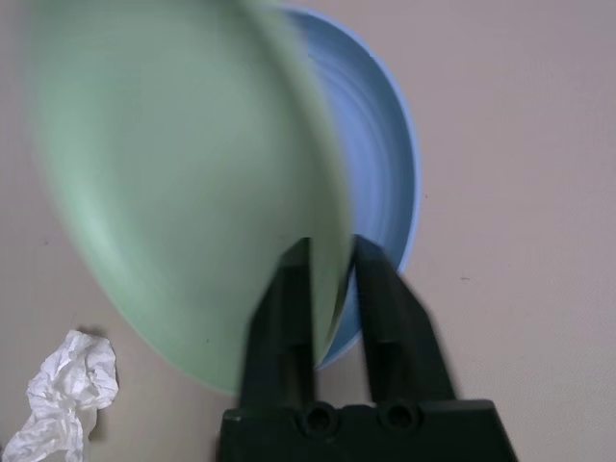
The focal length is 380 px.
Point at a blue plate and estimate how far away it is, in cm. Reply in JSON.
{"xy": [371, 183], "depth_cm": 19.4}
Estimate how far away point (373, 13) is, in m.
0.217
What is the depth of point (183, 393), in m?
0.218
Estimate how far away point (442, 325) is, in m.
0.175
